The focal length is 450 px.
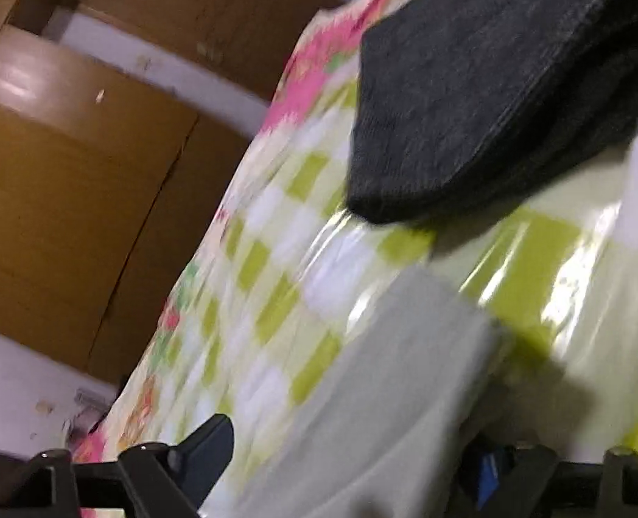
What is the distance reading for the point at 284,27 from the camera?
2661 mm

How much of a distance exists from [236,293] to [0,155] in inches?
90.81

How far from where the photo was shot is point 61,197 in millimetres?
2134

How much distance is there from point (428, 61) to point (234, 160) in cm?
221.8

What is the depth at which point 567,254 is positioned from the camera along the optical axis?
0.142 meters

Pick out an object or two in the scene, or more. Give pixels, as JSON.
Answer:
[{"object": "grey pants", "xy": [378, 413]}]

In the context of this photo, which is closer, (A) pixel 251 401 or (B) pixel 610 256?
(B) pixel 610 256

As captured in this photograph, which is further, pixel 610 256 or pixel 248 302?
pixel 248 302

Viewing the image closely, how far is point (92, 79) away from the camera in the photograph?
2.035m

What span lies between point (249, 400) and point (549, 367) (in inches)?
10.26

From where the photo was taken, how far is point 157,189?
2272mm

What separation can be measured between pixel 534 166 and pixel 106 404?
216.6 cm

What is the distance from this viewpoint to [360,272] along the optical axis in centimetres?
29.1

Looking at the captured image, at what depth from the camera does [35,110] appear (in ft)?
6.489

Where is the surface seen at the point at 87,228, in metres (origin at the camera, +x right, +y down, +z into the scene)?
(-1.241, -0.194, 2.218)

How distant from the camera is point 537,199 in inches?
6.66

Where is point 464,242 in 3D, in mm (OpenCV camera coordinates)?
(68, -9, 207)

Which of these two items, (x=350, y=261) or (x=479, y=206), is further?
(x=350, y=261)
